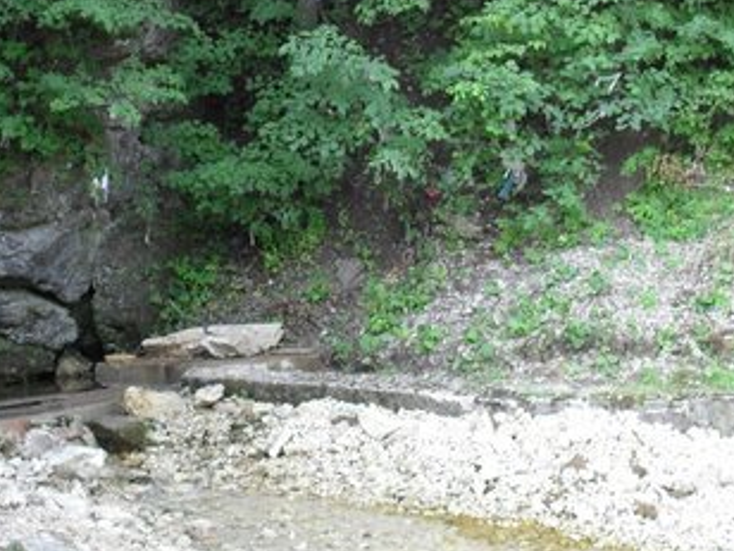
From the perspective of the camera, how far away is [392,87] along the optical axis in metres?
11.6

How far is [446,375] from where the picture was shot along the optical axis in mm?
10818

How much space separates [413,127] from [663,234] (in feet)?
8.82

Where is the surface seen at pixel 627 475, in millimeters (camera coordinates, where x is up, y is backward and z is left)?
(-1427, -8404, -1854)

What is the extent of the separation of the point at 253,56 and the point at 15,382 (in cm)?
477

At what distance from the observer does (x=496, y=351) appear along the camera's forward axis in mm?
10958

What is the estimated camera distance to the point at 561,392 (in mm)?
9596

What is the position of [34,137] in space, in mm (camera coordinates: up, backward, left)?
(1474, -12024, 3545)

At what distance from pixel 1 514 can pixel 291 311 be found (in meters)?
6.03

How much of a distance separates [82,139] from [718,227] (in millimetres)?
6723

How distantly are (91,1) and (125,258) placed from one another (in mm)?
3011

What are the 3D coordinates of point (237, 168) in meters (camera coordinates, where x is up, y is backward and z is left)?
(1.18, -12.58, 1.43)

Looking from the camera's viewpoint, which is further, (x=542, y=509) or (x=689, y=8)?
(x=689, y=8)

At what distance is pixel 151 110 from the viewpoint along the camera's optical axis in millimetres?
13224

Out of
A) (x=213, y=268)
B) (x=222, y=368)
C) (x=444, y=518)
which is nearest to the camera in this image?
(x=444, y=518)

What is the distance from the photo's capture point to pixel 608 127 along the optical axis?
12.6 meters

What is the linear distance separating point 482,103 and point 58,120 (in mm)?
4550

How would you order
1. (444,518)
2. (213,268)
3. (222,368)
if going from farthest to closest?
(213,268) → (222,368) → (444,518)

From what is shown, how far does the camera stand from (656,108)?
11.6 m

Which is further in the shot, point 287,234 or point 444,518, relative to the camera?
point 287,234

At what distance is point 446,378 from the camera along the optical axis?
419 inches

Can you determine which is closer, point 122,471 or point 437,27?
point 122,471

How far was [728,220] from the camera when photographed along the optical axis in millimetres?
11487
